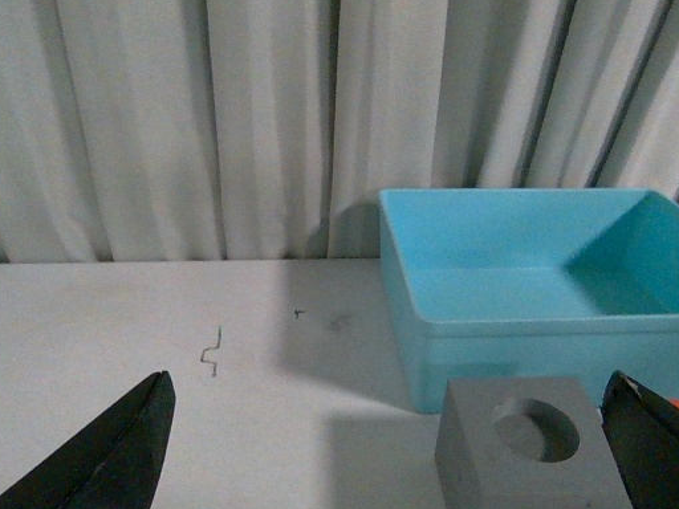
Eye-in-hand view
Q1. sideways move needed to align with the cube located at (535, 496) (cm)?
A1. Right: 9.9cm.

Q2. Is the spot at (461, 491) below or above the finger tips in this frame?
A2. Below.

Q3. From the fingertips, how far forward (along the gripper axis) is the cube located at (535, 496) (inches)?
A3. About 4.0in.

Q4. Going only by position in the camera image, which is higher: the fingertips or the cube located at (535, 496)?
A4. The fingertips.

